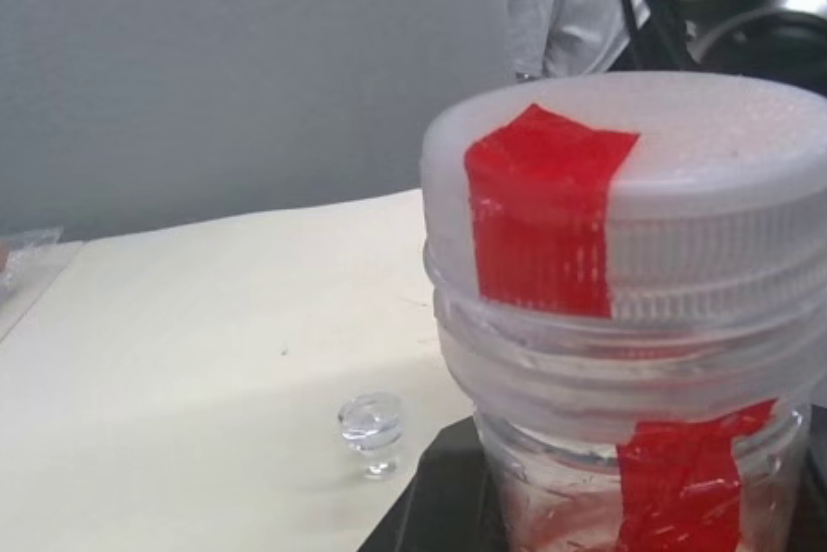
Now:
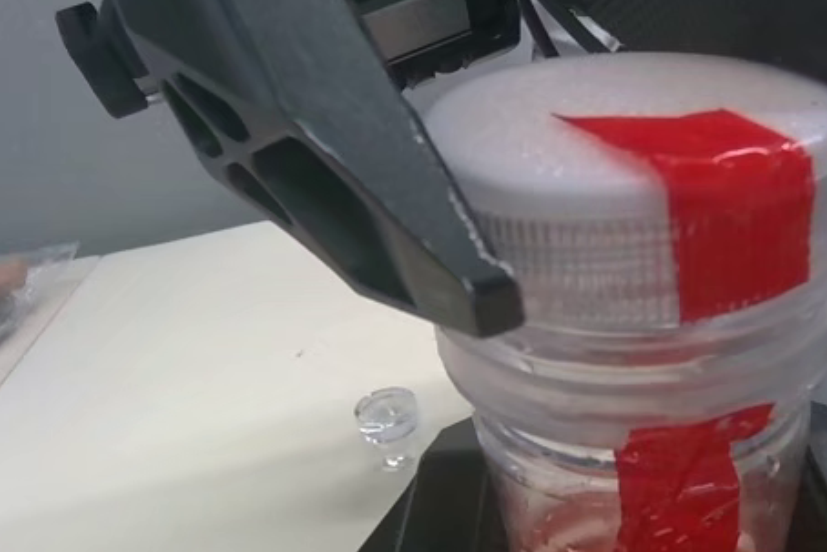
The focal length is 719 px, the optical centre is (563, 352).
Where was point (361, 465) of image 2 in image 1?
[346, 471]
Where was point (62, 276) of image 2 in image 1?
[45, 260]
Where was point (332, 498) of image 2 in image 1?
[314, 504]
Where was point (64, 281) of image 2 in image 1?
[47, 266]
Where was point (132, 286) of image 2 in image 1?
[117, 274]
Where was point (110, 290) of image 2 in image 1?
[94, 277]
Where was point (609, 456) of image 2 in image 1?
moved
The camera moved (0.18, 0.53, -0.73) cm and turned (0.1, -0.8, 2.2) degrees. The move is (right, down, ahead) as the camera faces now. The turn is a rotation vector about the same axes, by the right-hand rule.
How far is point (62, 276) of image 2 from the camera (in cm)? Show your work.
In image 1: (45, 260)
Lens distortion: too large to triangulate
Depth by eye: about 56.9 cm
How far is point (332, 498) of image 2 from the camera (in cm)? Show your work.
In image 1: (314, 504)
Lens distortion: small
With the camera's turn undone = (314, 504) rotated by (-0.1, 0.8, -2.2) degrees = (331, 514)
Shift in y = 514 - 498 = 16 px
Pixels from centre = 514 - 352 = 162 px
Depth = (focal length * move down - pixels from centre * move ahead) / shift = (719 * 0.53 - 162 * (-0.73)) / 16 = (381.07 - (-118.26)) / 16 = 499.33 / 16 = 31.2 cm
